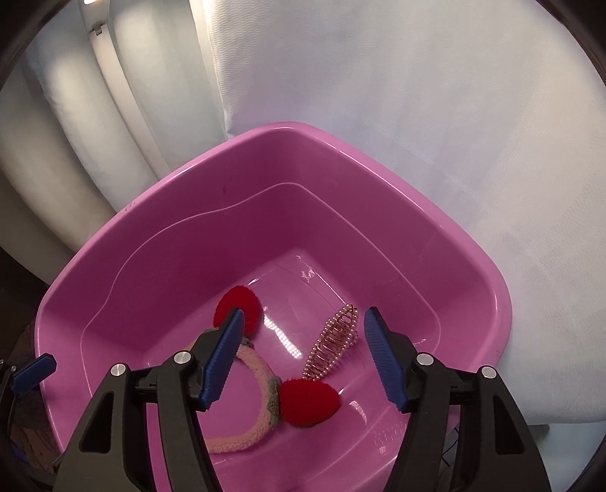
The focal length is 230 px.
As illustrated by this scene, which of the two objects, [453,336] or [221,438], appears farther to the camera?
[221,438]

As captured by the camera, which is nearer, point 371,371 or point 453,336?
point 453,336

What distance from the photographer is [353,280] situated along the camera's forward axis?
0.259 meters

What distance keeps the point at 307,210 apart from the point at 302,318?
0.134 meters

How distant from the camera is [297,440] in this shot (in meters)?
0.209

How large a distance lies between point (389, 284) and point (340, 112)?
158 mm

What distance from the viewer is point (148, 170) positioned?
0.352 m

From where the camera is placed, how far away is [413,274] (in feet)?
0.552

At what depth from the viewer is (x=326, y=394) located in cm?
21.7

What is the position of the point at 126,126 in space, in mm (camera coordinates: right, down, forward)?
(-293, -215, 253)

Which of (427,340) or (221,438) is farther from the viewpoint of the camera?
(221,438)

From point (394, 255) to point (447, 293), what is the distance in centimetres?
5.4

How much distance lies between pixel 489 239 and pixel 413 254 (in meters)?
0.059

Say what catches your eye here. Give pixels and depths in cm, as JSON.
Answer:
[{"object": "pearl hair clip", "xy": [333, 343], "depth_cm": 25.2}, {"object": "white cloth", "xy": [417, 114], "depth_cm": 12.9}, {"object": "headband", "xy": [250, 416], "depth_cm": 23.1}, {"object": "strawberry", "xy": [309, 403], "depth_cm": 21.3}, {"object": "tub", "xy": [474, 280], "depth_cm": 11.6}]

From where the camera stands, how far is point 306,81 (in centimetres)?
14.9

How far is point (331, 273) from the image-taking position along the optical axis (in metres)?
0.299

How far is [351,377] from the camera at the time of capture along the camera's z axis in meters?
0.243

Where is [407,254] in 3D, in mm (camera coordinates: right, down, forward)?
(77, -3, 164)
